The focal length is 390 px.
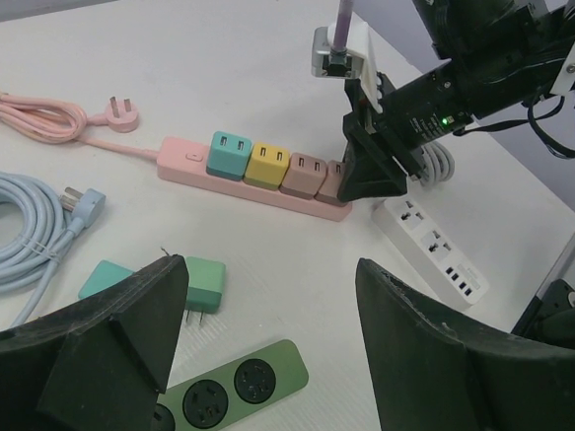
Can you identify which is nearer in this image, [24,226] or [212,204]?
[24,226]

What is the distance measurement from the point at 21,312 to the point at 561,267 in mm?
660

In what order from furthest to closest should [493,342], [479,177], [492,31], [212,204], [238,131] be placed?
[479,177]
[238,131]
[212,204]
[492,31]
[493,342]

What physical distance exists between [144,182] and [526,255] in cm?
51.9

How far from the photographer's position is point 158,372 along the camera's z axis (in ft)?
0.37

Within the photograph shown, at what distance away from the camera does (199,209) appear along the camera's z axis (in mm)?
429

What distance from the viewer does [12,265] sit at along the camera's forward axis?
12.36 inches

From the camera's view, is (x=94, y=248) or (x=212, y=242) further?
(x=212, y=242)

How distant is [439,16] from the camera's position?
0.28m

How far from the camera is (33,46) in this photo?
18.80 inches

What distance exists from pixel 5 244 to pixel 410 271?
43.0 cm

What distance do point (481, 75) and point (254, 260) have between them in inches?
10.63

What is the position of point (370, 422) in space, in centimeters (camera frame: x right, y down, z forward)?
(7.9, 19.9, 36.6)

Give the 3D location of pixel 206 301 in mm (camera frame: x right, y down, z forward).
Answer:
(-75, 79, 354)

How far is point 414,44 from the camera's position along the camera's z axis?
71.6cm

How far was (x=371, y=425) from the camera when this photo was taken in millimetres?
365

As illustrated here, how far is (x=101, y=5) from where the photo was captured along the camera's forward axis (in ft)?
1.81

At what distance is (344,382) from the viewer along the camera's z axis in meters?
0.38

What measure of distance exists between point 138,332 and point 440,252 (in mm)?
424

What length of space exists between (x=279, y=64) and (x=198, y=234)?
1.066 ft

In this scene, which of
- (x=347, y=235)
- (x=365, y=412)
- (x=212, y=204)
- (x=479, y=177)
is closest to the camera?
(x=365, y=412)

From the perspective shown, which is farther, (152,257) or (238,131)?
(238,131)

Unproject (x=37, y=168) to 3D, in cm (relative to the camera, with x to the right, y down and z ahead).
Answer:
(-26.1, -5.0, 39.7)
